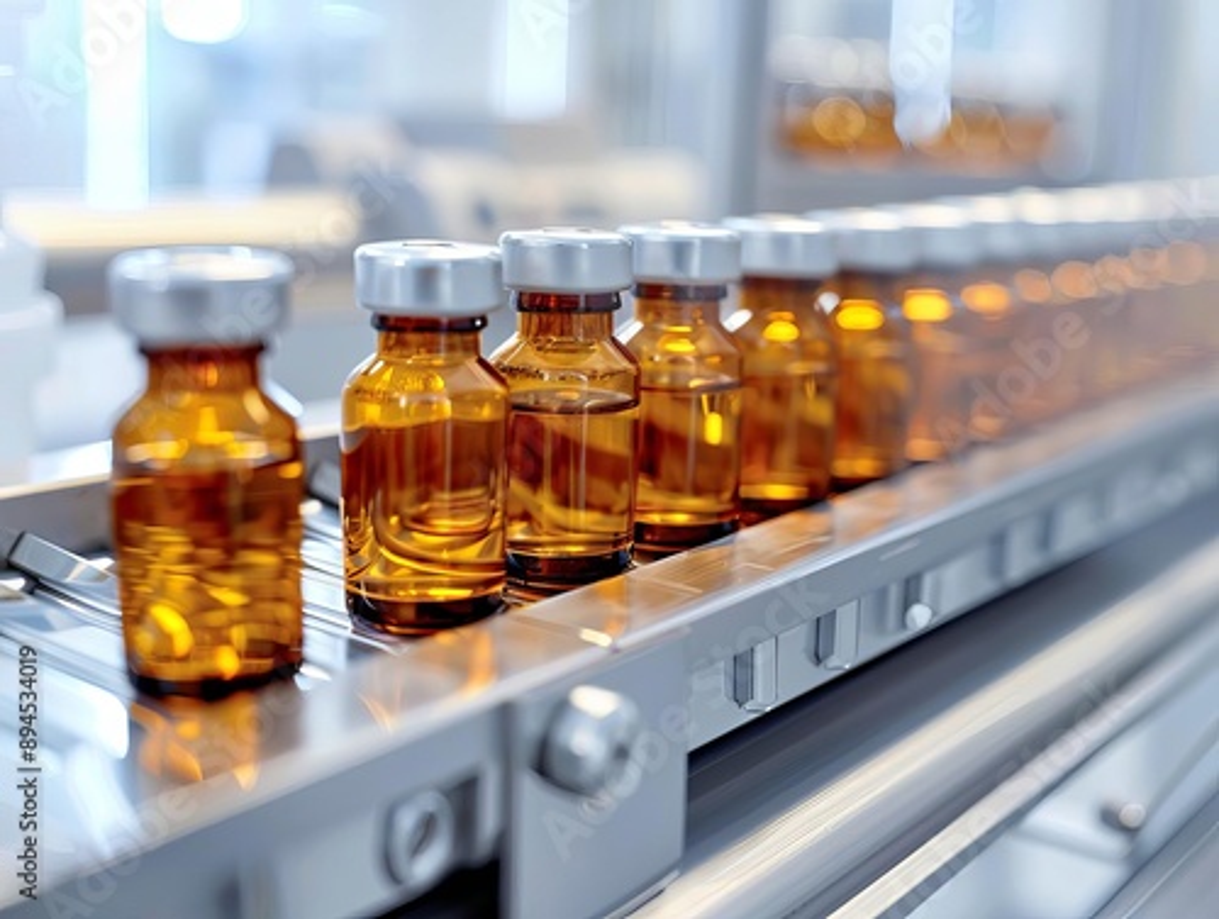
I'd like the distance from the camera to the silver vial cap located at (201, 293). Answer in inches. 9.9 in
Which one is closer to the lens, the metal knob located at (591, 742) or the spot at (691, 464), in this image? the metal knob located at (591, 742)
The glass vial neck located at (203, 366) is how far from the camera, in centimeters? 26.2 cm
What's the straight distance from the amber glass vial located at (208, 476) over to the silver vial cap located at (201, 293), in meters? 0.022 m
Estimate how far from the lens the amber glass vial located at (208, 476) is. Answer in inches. 10.3 in
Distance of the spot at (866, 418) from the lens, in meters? 0.386 m
